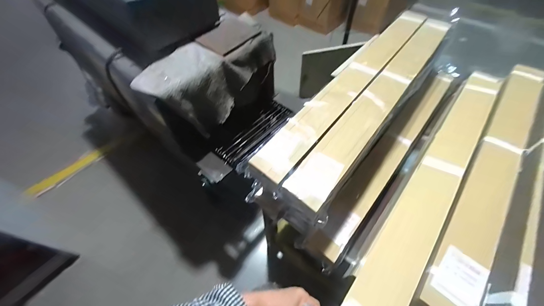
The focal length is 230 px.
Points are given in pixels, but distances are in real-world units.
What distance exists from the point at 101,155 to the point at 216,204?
98.0 centimetres

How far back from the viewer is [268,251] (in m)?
1.381

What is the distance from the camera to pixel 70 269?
4.233 ft

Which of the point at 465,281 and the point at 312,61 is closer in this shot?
the point at 465,281

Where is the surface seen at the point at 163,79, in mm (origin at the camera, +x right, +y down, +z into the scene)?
(-351, -238, 743)

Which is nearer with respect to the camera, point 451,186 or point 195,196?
point 451,186

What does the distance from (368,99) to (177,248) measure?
1.389 metres

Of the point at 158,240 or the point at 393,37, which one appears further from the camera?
the point at 158,240

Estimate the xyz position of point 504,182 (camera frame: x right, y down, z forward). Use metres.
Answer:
(0.659, 0.083, 0.651)

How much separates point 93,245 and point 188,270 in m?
0.576

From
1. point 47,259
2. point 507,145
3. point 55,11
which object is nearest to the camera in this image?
point 507,145

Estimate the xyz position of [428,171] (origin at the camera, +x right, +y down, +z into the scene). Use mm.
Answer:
(419, 49, 614)

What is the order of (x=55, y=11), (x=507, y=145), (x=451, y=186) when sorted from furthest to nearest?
(x=55, y=11)
(x=507, y=145)
(x=451, y=186)

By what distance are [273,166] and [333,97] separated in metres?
0.297

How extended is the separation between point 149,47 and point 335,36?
4.807 feet

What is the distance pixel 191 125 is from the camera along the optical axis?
35.05 inches

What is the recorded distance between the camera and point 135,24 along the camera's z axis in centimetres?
68.2

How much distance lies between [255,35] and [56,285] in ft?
5.385

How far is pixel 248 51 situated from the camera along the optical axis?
2.889 ft

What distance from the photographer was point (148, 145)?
106.3 cm

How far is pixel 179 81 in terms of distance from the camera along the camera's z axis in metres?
0.749

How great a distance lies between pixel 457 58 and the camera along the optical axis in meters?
2.007

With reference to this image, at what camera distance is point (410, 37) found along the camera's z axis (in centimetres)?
86.8
